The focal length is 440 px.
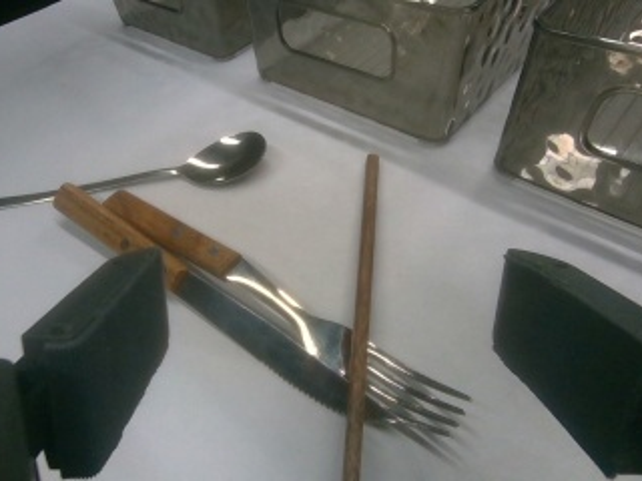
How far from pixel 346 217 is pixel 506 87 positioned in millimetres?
152

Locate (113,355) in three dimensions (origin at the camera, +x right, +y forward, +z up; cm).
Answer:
(-3.4, 6.9, -1.9)

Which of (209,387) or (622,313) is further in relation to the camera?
(209,387)

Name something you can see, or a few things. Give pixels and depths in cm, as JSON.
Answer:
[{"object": "spoon", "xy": [169, 175], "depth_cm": 25.4}, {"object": "knife", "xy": [197, 301], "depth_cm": 19.0}, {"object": "fork", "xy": [307, 331], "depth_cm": 17.7}]

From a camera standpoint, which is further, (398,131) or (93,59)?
(93,59)

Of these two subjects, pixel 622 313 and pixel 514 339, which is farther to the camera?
pixel 514 339

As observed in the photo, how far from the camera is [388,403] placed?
161mm

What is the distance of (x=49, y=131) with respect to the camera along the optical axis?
0.292m

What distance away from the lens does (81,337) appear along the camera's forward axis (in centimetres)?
6.0

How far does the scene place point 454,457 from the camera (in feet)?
0.495

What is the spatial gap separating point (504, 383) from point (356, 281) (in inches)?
2.79

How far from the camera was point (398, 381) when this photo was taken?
0.549 ft

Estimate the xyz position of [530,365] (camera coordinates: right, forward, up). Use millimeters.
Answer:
(42, 91, -25)

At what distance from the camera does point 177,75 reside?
329mm

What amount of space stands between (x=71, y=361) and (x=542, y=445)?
0.506ft

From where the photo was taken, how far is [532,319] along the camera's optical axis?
3.55 inches

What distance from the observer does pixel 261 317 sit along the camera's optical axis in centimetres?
18.0
